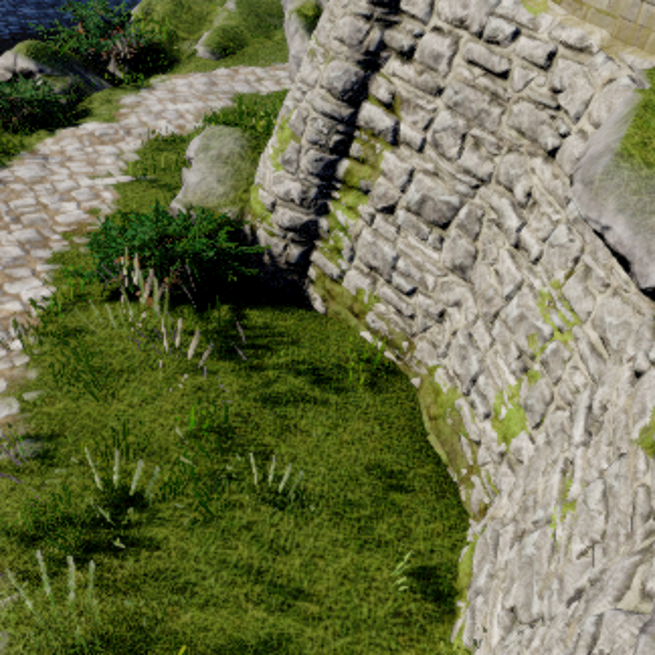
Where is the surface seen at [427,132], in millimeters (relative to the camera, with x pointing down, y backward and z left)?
(-2228, -7220, -1173)

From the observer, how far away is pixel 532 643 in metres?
3.80

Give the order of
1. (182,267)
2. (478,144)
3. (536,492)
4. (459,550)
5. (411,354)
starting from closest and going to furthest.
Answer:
(536,492)
(459,550)
(478,144)
(411,354)
(182,267)

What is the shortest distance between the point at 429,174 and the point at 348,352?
241 cm

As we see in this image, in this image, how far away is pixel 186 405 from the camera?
24.6 ft

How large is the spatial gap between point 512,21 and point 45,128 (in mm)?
10766

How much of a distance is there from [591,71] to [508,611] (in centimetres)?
467

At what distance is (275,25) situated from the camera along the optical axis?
19.6 metres

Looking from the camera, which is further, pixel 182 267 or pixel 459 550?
pixel 182 267

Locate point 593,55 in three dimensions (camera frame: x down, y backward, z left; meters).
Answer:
(-2.57, -5.67, -2.51)

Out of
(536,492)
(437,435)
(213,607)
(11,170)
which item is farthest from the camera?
(11,170)

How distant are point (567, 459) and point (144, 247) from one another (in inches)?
233

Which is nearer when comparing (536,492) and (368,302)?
(536,492)

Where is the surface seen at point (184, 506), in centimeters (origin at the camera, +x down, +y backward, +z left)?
(169, -657, 128)

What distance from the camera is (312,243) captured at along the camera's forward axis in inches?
360

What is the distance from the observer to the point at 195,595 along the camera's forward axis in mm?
5922

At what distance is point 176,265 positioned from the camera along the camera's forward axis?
8.41 meters

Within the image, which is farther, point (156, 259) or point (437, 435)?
point (156, 259)

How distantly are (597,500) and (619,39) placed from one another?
428cm

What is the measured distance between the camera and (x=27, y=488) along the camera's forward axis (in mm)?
6630

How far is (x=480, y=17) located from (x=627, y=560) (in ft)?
17.9

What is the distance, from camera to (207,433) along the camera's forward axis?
7.14 meters

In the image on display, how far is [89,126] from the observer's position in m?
14.0
